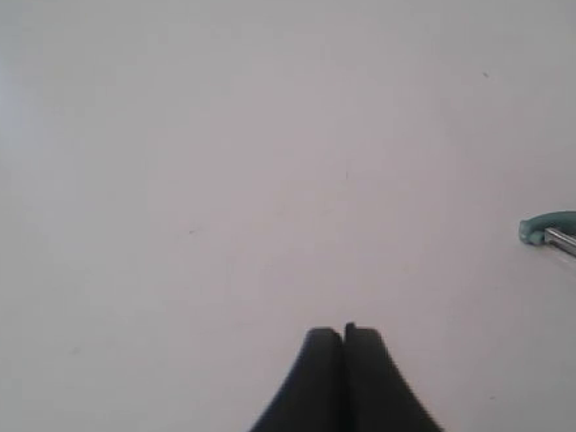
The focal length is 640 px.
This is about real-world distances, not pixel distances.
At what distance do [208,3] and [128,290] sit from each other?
0.960 ft

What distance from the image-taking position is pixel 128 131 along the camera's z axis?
1.297ft

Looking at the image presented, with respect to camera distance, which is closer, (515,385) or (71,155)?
(515,385)

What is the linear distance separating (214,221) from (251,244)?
27mm

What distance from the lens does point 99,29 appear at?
0.50 meters

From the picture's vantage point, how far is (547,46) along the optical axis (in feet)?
1.32

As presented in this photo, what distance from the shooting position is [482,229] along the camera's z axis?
0.972 feet

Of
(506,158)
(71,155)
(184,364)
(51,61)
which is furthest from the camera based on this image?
(51,61)

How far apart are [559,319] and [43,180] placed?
0.28m

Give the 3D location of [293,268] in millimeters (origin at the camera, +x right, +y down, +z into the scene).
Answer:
(2, 24, 295)

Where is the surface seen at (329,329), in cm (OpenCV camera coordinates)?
(1.7, 4.6, 26.1)

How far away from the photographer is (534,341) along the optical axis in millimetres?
249

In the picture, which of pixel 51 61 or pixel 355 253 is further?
pixel 51 61

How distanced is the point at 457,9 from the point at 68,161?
0.28 m

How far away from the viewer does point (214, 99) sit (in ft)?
1.34

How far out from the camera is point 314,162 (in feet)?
1.15

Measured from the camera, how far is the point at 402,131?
35.9 cm

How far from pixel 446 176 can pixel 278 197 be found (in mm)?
87

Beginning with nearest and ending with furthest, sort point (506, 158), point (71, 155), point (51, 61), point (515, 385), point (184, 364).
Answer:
point (515, 385), point (184, 364), point (506, 158), point (71, 155), point (51, 61)

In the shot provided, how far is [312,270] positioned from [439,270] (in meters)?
0.06

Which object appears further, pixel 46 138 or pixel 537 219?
pixel 46 138

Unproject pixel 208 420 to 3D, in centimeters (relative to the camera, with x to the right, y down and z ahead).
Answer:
(-2.9, 7.6, 24.6)

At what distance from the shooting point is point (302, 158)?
0.35 m
